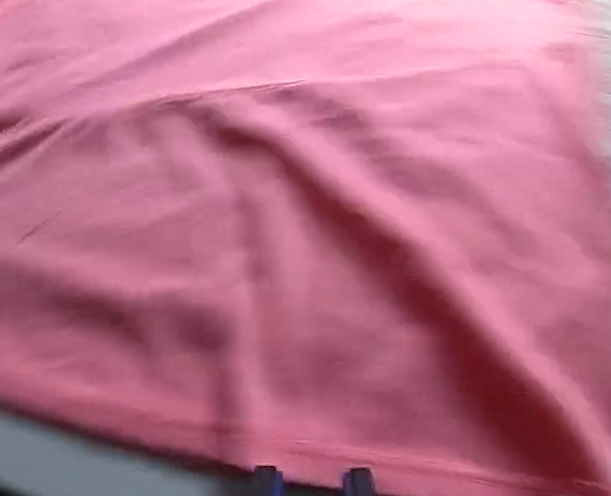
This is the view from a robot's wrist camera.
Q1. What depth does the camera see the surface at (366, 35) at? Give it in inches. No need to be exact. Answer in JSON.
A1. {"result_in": 10}

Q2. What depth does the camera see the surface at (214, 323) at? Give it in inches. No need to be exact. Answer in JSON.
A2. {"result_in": 7}

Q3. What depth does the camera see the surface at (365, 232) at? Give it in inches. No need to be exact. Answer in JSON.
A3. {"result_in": 7}

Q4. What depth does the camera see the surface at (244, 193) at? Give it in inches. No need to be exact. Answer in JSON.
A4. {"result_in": 8}

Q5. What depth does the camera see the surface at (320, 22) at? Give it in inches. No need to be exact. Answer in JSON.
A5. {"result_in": 10}

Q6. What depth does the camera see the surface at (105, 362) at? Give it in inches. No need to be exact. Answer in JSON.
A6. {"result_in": 7}

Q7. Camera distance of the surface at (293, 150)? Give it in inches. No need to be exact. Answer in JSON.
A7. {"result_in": 8}

